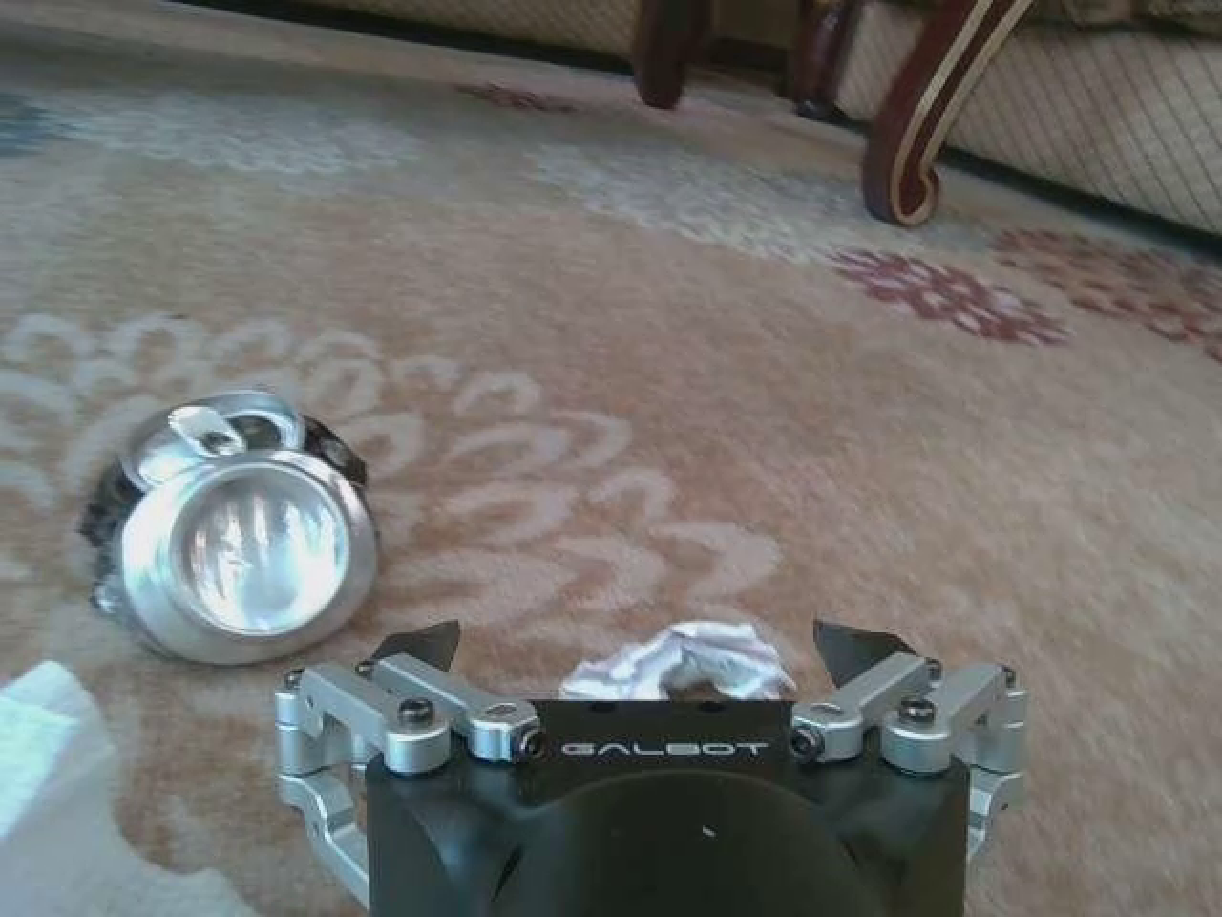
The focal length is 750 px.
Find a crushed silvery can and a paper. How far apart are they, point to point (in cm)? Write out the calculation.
Crushed silvery can: pixel (231, 533), depth ≈ 20.1 cm
Paper: pixel (718, 654), depth ≈ 21.9 cm
Gap across the image ≈ 13.9 cm
Depth gap = 21.9 - 20.1 = 1.8 cm
Distance = √(gap across the image² + depth gap²) = √(13.9² + 1.8²) = 14.0 cm
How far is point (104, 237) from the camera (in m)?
0.438
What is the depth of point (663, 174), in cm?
87.6
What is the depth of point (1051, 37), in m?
1.190
